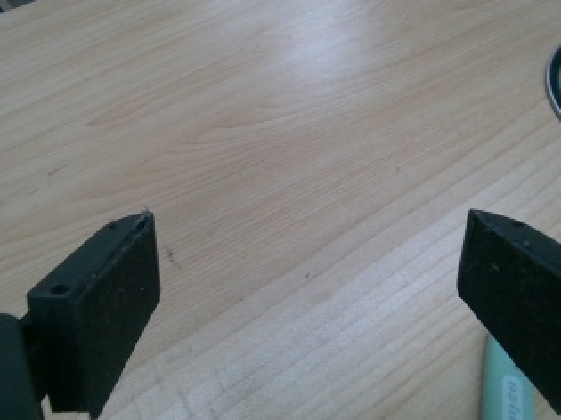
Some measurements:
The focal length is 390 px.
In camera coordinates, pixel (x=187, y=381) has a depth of 16.2 cm.
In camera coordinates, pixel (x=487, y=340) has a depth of 16.5 cm.
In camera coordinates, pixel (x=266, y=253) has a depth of 19.2 cm.
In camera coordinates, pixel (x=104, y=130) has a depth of 24.2 cm.
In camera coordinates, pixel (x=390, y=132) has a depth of 22.7 cm.
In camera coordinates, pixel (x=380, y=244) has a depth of 19.0 cm.
